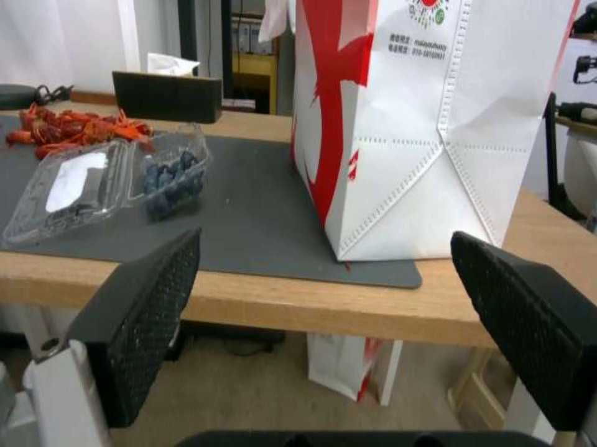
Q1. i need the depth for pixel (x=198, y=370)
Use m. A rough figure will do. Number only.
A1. 1.17

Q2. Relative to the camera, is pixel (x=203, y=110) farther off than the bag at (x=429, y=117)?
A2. Yes.

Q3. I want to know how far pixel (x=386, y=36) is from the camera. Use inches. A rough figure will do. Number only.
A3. 10

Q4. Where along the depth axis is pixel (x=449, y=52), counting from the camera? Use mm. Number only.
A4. 262

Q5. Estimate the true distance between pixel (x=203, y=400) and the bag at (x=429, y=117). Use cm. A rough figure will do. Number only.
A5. 108

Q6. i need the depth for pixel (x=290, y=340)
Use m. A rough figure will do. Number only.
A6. 1.32

